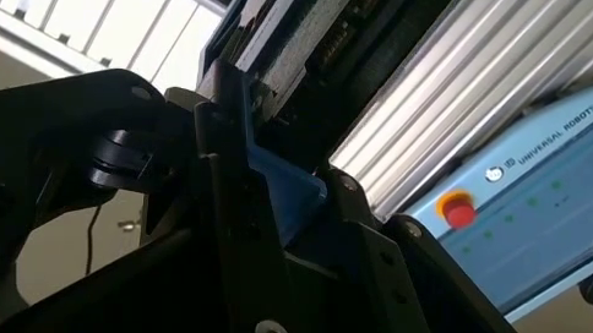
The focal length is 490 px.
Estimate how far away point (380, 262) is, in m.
0.09
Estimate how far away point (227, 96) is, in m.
0.13
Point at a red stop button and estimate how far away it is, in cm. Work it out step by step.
Location: (458, 212)
Edge pixels: (452, 198), (466, 225)
Size in pixels = sqrt((466 - 452)**2 + (225 - 198)**2) = 30 px
True size ~ 2.9 cm
Depth = focal length * true size / size in pixels = 490 * 2.9 / 30 = 47.4 cm
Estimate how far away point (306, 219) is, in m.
0.12
